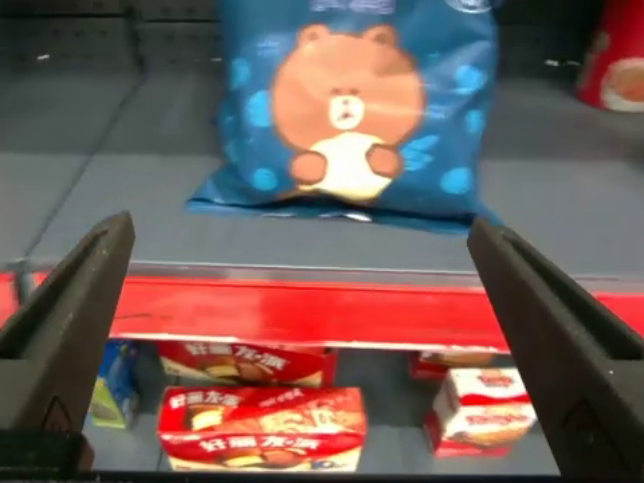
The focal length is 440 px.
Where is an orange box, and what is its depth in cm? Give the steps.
Pixel: (231, 428)
Endpoints: (157, 428), (365, 430)
Size in pixels = sqrt((365 - 157)**2 + (430 - 428)**2) = 208 px
Physical size ~ 24.3 cm
Distance from the camera = focal length * physical size / size in pixels = 440 * 24.3 / 208 = 51.4 cm
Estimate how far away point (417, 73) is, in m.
0.247
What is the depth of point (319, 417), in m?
0.517
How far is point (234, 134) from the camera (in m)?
0.268
